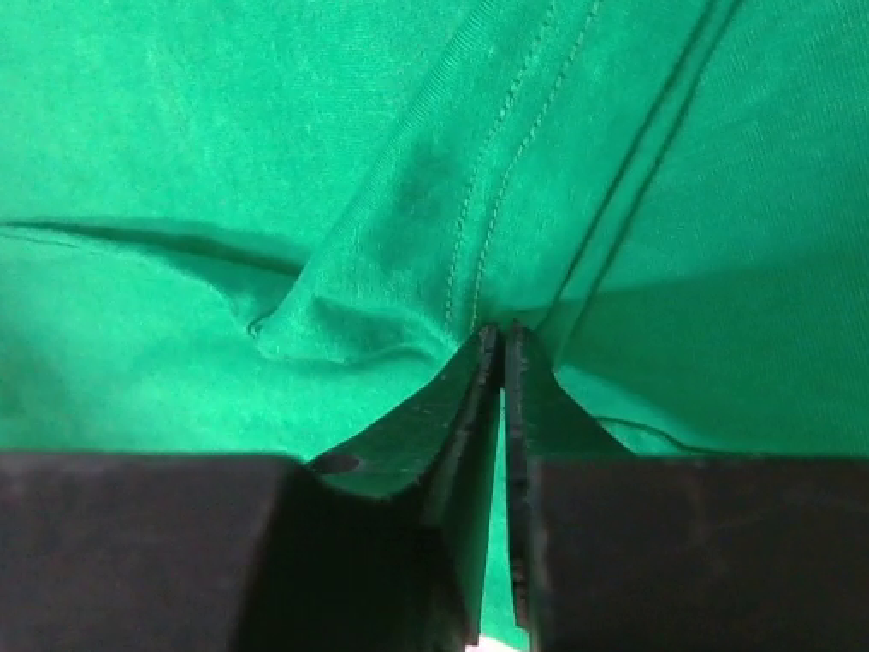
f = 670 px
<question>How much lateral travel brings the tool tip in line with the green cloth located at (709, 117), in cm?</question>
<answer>It comes to 3.7 cm right.</answer>
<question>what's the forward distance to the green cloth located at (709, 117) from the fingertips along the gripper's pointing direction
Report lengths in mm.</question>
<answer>Something like 12 mm.</answer>
